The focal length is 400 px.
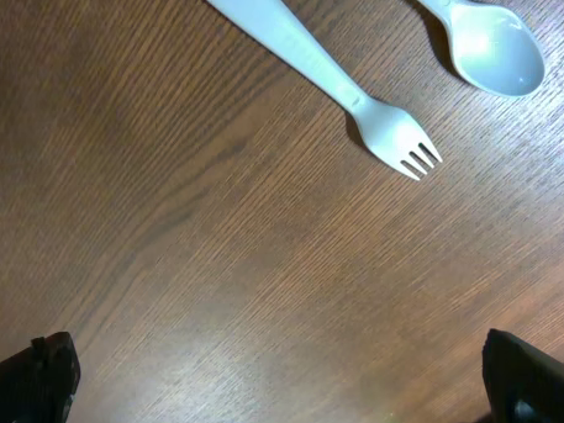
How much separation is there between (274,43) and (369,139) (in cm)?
6.7

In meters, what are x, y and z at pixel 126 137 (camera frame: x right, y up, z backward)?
(-0.080, 0.038, -0.204)

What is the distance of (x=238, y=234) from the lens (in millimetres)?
238

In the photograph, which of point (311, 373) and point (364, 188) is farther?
point (311, 373)

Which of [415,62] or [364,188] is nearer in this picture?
[415,62]

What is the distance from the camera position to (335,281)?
10.32 inches

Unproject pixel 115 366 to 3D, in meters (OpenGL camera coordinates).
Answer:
(-0.120, -0.112, -0.285)

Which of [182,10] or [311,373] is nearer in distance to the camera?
[182,10]

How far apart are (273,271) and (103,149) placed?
0.123 metres

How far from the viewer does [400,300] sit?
275 mm

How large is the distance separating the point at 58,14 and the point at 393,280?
0.237m

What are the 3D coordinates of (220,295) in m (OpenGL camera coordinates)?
(-0.040, -0.055, -0.260)

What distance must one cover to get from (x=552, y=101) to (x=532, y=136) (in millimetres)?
20

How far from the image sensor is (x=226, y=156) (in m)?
0.213

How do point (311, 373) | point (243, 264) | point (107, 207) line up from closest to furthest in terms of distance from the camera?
point (107, 207) < point (243, 264) < point (311, 373)

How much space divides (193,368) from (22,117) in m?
0.199

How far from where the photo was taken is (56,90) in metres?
0.190

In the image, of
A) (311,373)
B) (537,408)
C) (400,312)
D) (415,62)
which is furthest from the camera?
(311,373)

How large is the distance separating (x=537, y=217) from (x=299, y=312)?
0.162m

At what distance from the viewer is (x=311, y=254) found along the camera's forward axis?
250 mm

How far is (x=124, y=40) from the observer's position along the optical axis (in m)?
0.181

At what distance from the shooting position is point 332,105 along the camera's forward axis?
205mm

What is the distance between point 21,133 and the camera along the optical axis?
198mm
